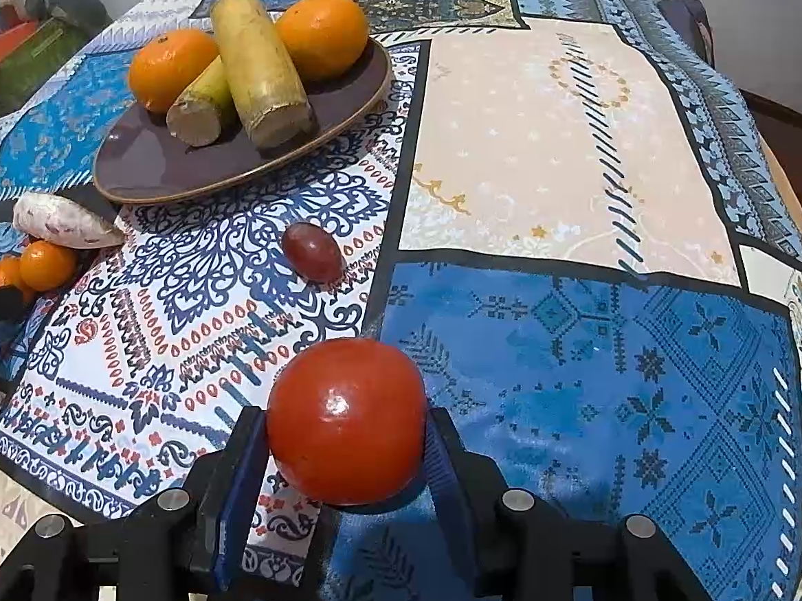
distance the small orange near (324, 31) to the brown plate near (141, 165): 5 inches
